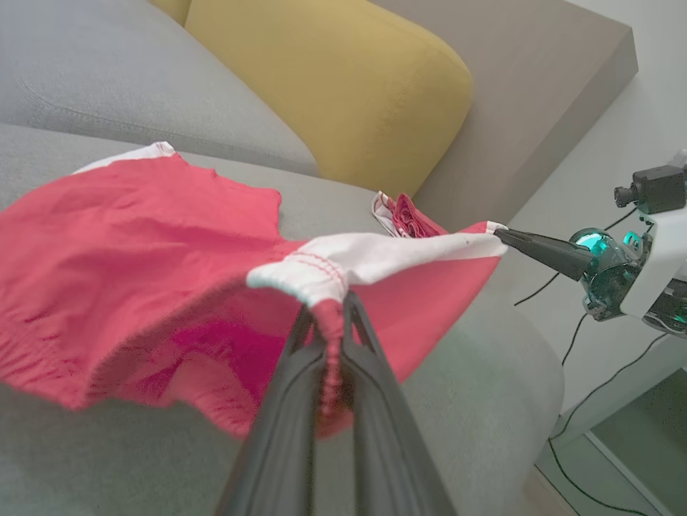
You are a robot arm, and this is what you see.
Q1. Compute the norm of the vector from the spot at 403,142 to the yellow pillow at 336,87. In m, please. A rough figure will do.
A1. 0.21m.

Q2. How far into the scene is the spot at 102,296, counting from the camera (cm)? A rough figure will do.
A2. 18cm.

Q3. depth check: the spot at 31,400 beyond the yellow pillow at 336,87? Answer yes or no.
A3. No.

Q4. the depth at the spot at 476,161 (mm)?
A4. 949mm.

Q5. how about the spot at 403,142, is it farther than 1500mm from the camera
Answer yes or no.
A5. No.

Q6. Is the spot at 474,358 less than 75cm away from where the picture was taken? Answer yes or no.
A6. Yes.

